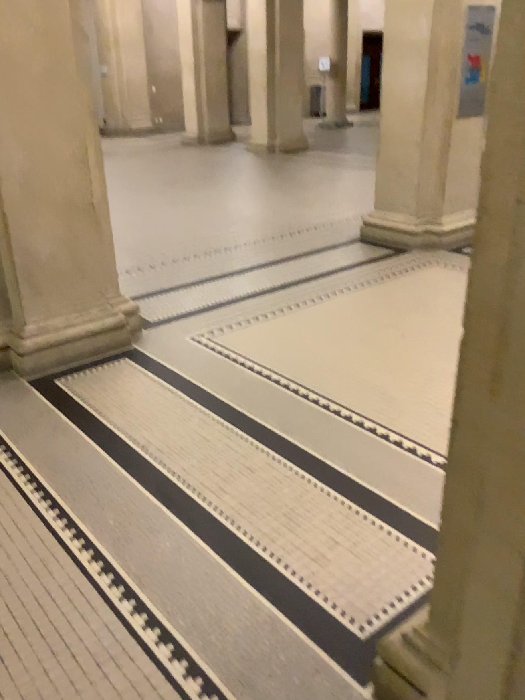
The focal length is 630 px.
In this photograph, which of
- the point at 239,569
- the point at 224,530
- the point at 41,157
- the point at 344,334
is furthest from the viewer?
the point at 344,334

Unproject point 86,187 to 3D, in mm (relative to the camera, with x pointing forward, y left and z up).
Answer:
(3792, 1058, 976)

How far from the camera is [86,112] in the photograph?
371 centimetres

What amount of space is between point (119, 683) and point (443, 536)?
1048 mm

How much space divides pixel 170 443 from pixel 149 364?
93 centimetres

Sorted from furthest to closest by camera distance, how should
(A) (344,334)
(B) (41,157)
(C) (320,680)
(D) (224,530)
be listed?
(A) (344,334) > (B) (41,157) > (D) (224,530) > (C) (320,680)

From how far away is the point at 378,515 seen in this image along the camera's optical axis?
8.34 feet

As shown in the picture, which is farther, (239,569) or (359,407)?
(359,407)

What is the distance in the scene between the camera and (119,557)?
2.35m

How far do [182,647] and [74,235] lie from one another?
8.53 feet

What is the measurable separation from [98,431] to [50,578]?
1.00 meters

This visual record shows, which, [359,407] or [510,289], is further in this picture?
[359,407]

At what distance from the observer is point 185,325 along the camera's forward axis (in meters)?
4.44

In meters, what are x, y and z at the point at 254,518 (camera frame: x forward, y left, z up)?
(2.54, 0.03, -0.67)

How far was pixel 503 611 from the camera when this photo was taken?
120 cm

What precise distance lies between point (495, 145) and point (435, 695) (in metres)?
1.27

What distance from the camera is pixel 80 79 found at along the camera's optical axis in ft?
11.8

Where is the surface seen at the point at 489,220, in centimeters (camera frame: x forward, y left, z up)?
(122, -43, 25)

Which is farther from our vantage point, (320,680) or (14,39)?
(14,39)

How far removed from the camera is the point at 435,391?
137 inches

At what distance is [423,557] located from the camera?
233 centimetres

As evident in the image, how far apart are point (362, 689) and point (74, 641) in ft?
2.96

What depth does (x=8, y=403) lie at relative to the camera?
3.48 m
